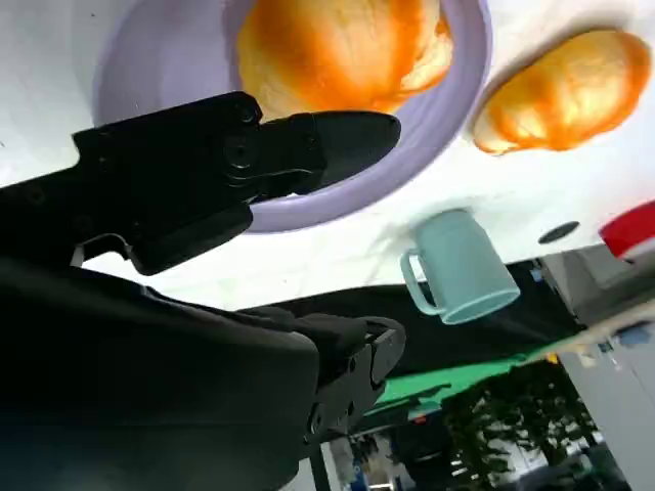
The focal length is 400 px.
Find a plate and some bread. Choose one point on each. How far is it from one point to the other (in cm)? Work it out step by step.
Plate: pixel (450, 134), depth ≈ 24.8 cm
Bread: pixel (343, 52), depth ≈ 15.1 cm
Gap in the image plane ≈ 7.0 cm
Depth gap = 24.8 − 15.1 = 9.7 cm
Total distance = √(gap in the image plane² + depth gap²) = √(7.0² + 9.7²) = 12.0 cm
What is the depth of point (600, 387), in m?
2.07
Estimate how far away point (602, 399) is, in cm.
206.5
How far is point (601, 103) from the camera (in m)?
0.24
